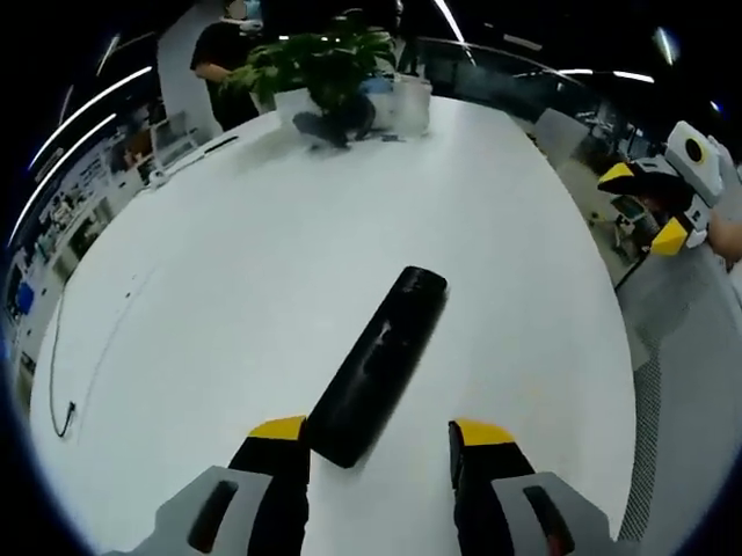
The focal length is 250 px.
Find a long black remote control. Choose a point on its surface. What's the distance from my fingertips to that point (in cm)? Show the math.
Where the fingertips would meet: pixel (379, 394), depth: about 12.4 cm
Long black remote control: pixel (356, 404), depth: about 13.2 cm
Ahead = object depth - fingertip depth = 13.2 - 12.4 = 0.8 cm
Right of the fingertips: about -1.4 cm
Down from the fingertips: about 1.0 cm
Total distance = sqrt(ahead^2 + right^2 + down^2) = sqrt(0.8^2 + (-1.4)^2 + 1.0^2) = 1.9 cm
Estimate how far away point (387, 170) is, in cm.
32.9
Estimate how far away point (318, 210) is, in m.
0.265
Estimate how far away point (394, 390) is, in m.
0.146
